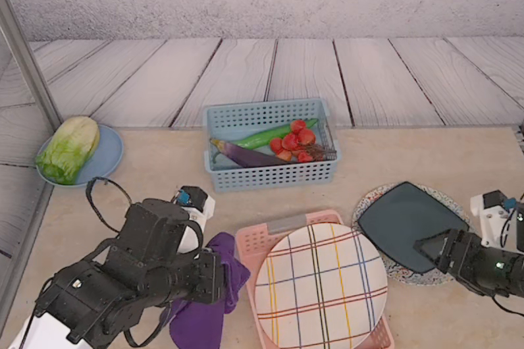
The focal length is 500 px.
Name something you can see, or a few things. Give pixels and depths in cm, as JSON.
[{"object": "white plaid striped round plate", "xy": [321, 292], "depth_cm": 90.5}, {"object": "green cabbage", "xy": [79, 136], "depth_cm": 114.9}, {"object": "green cucumber", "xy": [256, 141], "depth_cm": 118.4}]
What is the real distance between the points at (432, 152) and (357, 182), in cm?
21.5
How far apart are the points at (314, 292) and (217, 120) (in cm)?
49.5
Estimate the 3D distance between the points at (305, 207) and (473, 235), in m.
0.45
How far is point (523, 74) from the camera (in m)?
1.16
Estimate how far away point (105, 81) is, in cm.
116.7
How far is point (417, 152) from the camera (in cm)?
119.4
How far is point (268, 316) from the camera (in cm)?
91.7
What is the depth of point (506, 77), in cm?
116.5
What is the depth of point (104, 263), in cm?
54.5
